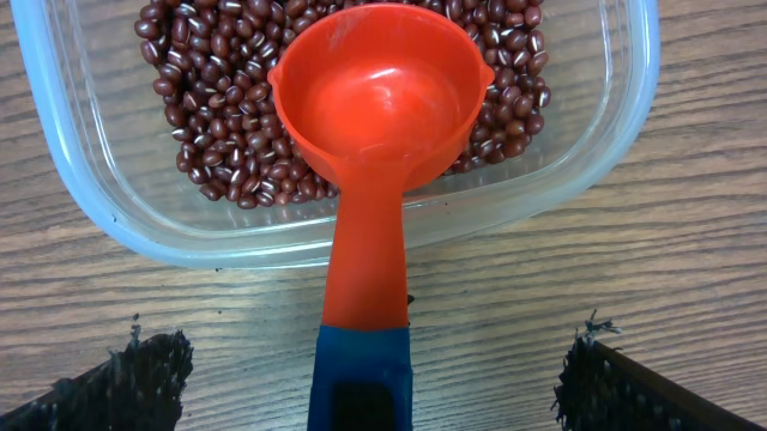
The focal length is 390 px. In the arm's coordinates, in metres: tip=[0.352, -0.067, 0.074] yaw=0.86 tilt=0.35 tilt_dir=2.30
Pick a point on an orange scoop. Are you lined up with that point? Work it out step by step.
Orange scoop: at (381, 76)
Spot straight below the gripper: (379, 356)
Error right in the image ≈ 0.002 m
Error up in the image ≈ 0.078 m
Image right, in the arm's axes = (cos(yaw), sin(yaw)) = (cos(0.86), sin(0.86)) = (0.652, 0.758)
Image up, in the arm's axes = (-sin(yaw), cos(yaw)) = (-0.758, 0.652)
Move = error right × image right + error up × image up = 0.002 × (0.652, 0.758) + 0.078 × (-0.758, 0.652) = (-0.058, 0.052) m
Target = tip + move = (0.352, -0.067) + (-0.058, 0.052) = (0.294, -0.015) m
Distance to move = √((-0.058)² + 0.052²) = 0.078 m
Lined up (within 0.02 m)? 0.078 ≥ 0.02, so no
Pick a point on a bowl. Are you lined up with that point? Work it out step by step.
Bowl: at (73, 60)
Spot straight below the gripper: (379, 356)
Error right in the image ≈ -0.080 m
Error up in the image ≈ 0.073 m
Image right, in the arm's axes = (cos(yaw), sin(yaw)) = (cos(0.86), sin(0.86)) = (0.652, 0.758)
Image up, in the arm's axes = (-sin(yaw), cos(yaw)) = (-0.758, 0.652)
Move = error right × image right + error up × image up = -0.080 × (0.652, 0.758) + 0.073 × (-0.758, 0.652) = (-0.107, -0.013) m
Target = tip + move = (0.352, -0.067) + (-0.107, -0.013) = (0.245, -0.080) m
Distance to move = √((-0.107)² + (-0.013)²) = 0.108 m
Lined up (within 0.02 m)? 0.108 ≥ 0.02, so no
